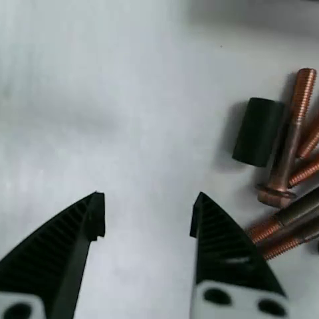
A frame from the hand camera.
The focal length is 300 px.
### Compute the norm of the vector from the sleeve at <259, 131> to the bolt at <290, 136>.
Around 2.0 cm

### What is the maximum extent of the sleeve at <259, 131>?
Around 3.5 cm

